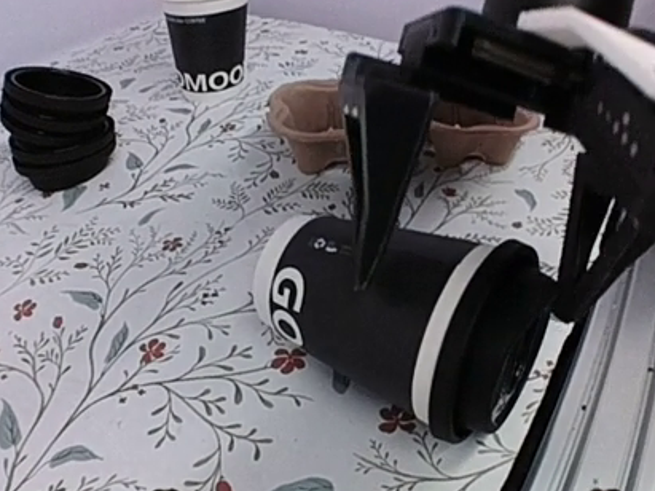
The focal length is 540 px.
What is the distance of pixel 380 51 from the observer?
637 mm

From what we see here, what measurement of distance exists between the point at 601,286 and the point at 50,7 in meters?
0.76

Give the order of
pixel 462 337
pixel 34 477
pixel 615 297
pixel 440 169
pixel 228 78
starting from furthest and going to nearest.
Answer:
pixel 228 78, pixel 440 169, pixel 615 297, pixel 34 477, pixel 462 337

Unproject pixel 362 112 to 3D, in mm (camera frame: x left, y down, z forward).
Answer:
(-10, -41, 164)

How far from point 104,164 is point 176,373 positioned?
0.22 m

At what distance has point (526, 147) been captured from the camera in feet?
1.47

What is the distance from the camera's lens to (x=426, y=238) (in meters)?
0.22

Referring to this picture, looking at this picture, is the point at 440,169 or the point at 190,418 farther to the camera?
the point at 440,169

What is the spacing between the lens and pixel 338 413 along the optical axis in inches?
9.68

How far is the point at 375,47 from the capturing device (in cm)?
65.3

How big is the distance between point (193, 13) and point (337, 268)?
0.33m

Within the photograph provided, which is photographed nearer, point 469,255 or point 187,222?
point 469,255

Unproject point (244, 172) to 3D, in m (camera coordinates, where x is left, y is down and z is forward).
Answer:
(0.063, -0.055, 0.409)

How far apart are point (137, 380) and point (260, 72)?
40.7cm

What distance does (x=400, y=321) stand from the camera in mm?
200

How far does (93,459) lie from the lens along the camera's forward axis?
0.22 meters

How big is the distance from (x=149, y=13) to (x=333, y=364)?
2.530 ft

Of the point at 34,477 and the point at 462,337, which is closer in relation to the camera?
the point at 462,337

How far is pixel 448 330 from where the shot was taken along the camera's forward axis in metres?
0.19

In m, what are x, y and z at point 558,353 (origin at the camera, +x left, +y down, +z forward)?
(-0.124, 0.058, 0.270)

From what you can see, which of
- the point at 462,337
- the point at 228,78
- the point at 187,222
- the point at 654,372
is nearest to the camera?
the point at 462,337

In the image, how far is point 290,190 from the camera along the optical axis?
0.39 metres

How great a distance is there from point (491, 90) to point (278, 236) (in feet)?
0.39
